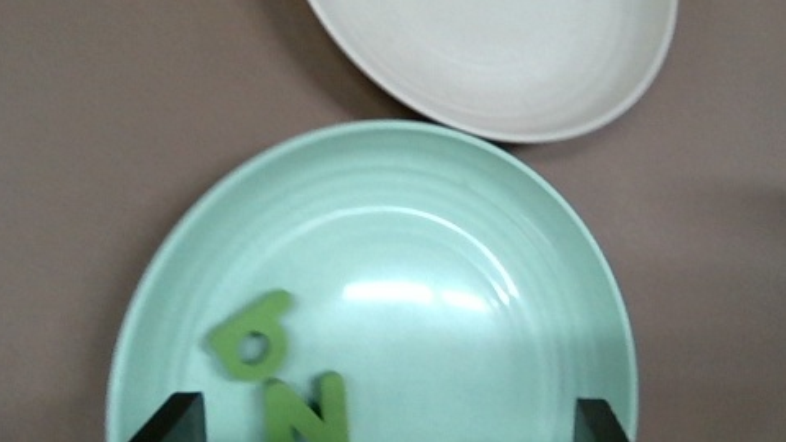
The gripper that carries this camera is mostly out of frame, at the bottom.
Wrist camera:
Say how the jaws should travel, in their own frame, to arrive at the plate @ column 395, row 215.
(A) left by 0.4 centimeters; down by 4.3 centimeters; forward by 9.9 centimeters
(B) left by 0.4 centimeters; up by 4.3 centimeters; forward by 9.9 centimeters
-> B
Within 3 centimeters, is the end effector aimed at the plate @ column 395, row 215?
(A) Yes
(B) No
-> B
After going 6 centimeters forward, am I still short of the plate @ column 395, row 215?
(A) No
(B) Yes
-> B
